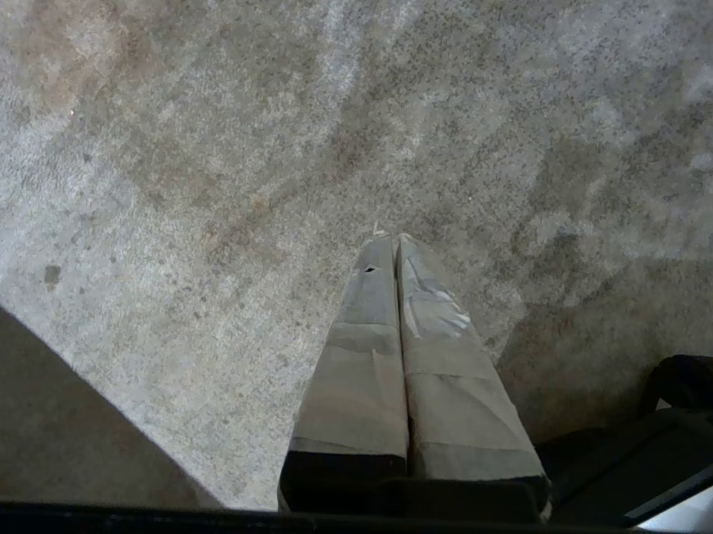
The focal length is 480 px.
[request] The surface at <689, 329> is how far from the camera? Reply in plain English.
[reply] It's about 20.5 inches away.
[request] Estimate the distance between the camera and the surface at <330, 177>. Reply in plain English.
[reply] About 20.0 inches.
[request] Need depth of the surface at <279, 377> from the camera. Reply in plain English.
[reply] Close to 21.3 inches.
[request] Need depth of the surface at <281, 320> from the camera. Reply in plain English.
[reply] Looks like 21.0 inches.
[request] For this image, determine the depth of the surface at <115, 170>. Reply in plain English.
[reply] Close to 20.2 inches.
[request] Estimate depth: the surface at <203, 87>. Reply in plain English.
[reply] It's 19.5 inches away.
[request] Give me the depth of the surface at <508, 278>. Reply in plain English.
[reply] 20.4 inches from the camera.
